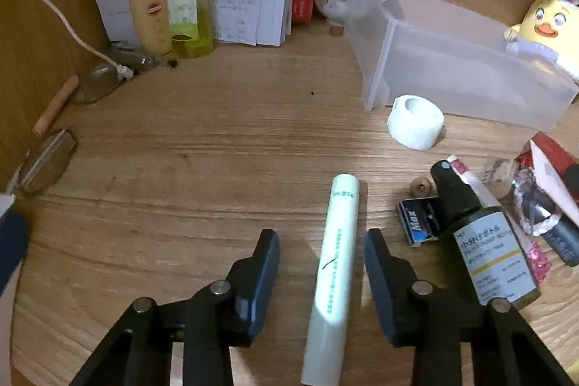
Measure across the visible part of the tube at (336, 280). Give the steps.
Actual size ~ 1.4 cm
Edge pixels: (316, 278), (350, 282)
Size in the image = sqrt((350 - 316)**2 + (282 - 278)**2) = 34 px
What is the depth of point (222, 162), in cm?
16.1
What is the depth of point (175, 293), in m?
0.105
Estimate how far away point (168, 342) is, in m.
0.060
